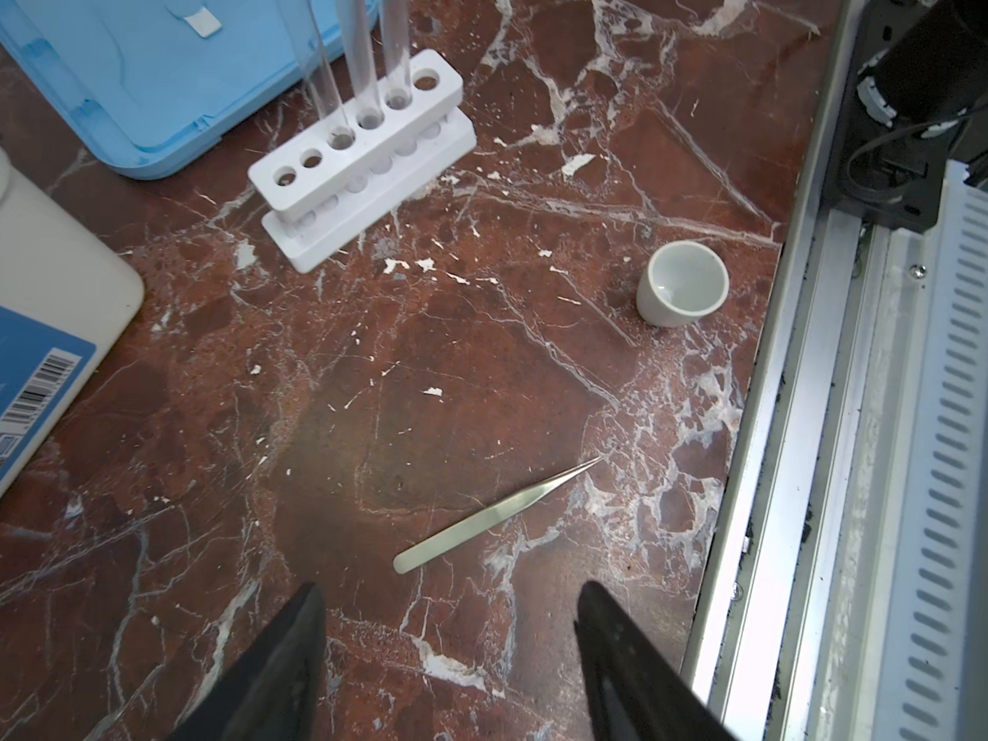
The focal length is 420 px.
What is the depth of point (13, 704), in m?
0.22
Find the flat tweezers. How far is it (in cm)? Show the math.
Pixel: (493, 517)
Edges: (393, 568), (600, 456)
Apparent size = √((600 - 393)² + (568 - 456)²) = 235 px
Physical size ≈ 13.5 cm
Depth = focal length × physical size / apparent size = 420 × 13.5 / 235 = 24.1 cm
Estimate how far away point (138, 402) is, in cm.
25.8
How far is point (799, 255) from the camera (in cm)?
28.5
